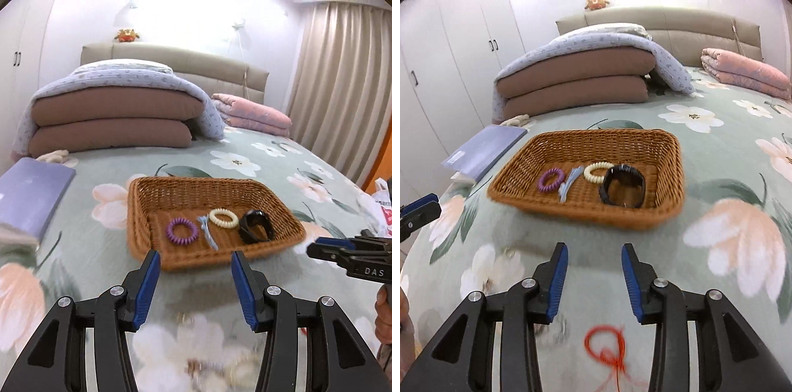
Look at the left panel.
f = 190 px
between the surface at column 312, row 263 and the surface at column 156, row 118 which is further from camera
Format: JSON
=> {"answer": "surface at column 156, row 118"}
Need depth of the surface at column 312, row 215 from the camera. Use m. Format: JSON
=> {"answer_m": 0.44}
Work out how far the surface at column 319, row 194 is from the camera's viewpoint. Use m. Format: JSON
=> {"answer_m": 0.58}
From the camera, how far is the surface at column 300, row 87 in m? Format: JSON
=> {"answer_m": 1.68}
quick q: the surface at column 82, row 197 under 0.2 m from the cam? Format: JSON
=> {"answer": false}
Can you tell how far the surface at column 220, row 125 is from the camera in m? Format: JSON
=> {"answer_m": 0.74}
